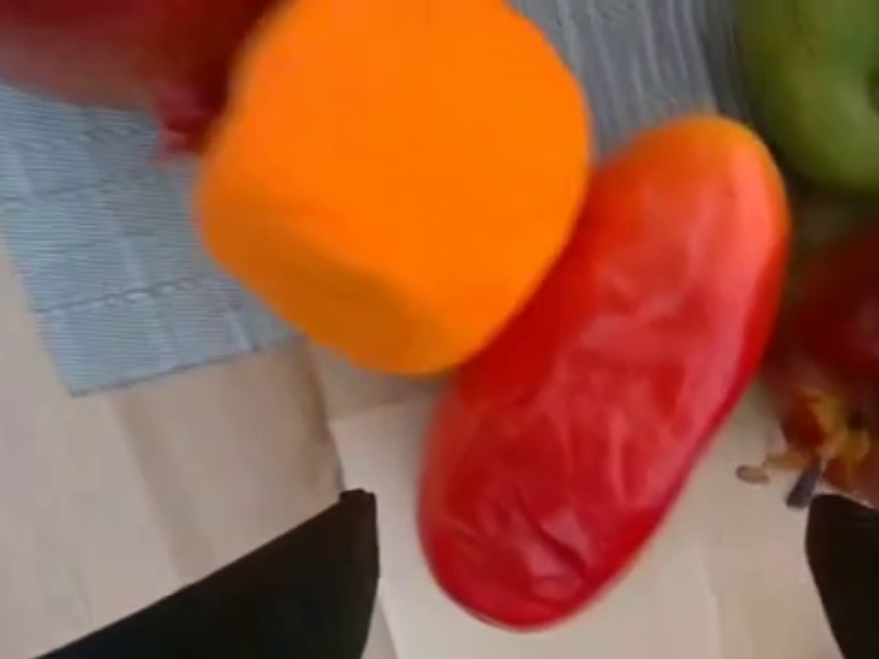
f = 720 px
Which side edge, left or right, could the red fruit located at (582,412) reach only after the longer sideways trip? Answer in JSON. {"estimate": "left"}
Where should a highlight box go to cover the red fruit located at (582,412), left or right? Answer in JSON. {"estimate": "right"}
